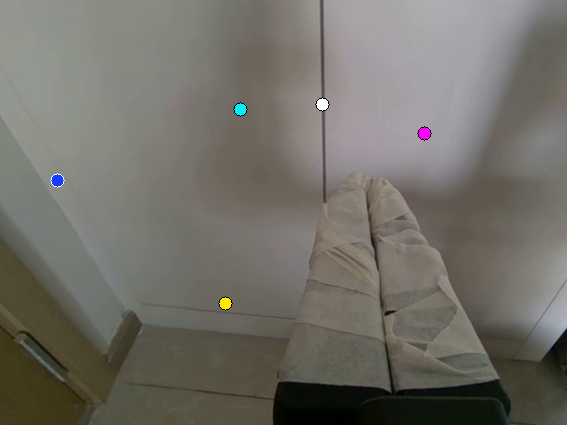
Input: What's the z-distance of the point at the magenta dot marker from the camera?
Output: approximately 21.9 inches
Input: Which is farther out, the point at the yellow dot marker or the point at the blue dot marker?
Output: the point at the yellow dot marker
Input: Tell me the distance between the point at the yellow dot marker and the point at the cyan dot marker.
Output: approximately 21.2 inches
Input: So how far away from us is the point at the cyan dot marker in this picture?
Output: approximately 22.9 inches
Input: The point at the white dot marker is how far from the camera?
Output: approximately 21.9 inches
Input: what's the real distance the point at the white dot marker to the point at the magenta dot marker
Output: approximately 5.6 inches
